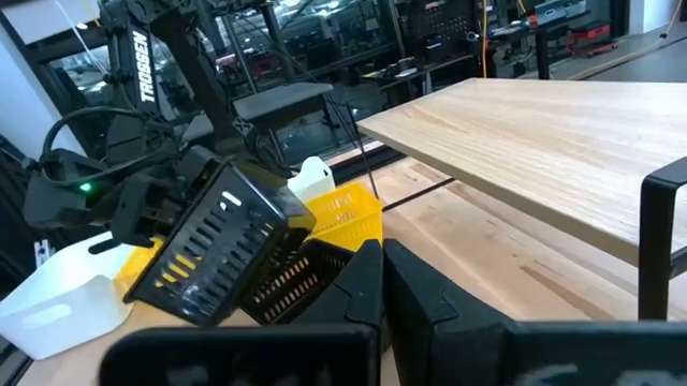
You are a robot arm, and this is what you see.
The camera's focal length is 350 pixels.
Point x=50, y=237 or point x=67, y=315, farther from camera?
Point x=50, y=237
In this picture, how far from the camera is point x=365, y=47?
3412 millimeters
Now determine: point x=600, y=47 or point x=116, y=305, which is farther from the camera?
Point x=600, y=47
